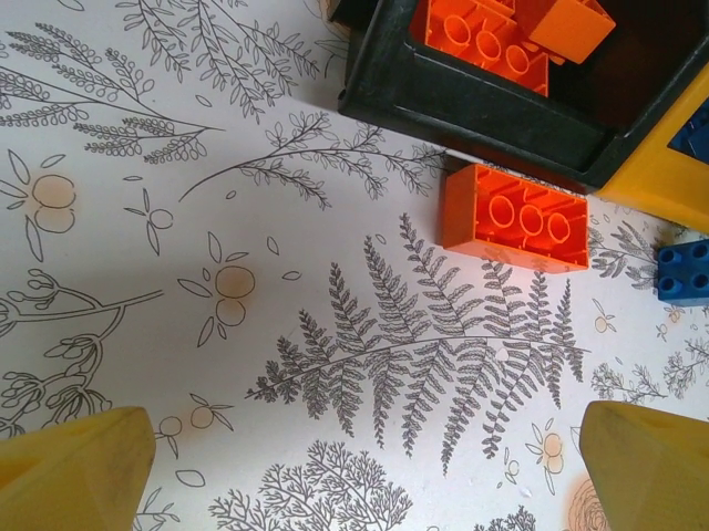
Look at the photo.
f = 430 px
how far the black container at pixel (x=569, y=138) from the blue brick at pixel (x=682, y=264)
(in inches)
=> Roughly 5 in.
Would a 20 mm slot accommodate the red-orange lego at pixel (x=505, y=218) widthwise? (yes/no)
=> No.
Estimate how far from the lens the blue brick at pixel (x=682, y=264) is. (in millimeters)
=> Roughly 233 mm.
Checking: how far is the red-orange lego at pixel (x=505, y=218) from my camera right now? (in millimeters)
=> Roughly 173 mm.
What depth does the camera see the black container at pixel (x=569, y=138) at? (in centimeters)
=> Roughly 16 cm.
